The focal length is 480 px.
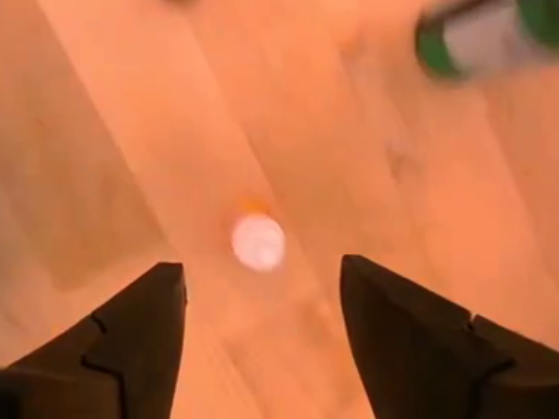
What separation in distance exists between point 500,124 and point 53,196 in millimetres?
179

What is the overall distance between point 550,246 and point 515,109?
60 mm

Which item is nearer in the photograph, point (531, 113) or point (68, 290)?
point (68, 290)

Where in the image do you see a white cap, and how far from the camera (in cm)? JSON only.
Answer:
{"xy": [259, 240], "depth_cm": 14.9}

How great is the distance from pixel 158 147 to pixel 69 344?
4.89 inches

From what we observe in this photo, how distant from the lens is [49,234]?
17.4cm

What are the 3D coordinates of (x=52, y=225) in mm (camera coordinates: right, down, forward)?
(-88, 6, 174)

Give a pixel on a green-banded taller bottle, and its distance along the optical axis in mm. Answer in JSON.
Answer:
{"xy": [540, 5], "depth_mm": 131}

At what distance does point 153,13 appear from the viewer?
0.555ft

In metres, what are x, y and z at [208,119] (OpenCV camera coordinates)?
(-0.028, -0.034, 0.179)

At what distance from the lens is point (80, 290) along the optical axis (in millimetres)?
180

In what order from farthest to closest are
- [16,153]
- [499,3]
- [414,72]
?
[414,72]
[16,153]
[499,3]

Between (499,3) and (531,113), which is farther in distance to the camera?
(531,113)

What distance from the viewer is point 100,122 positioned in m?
0.17

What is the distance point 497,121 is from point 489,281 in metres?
0.07

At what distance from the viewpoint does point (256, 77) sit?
0.18 metres

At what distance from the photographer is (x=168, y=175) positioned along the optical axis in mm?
180

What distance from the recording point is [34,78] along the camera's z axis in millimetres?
164

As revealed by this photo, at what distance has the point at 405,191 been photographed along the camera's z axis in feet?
0.65
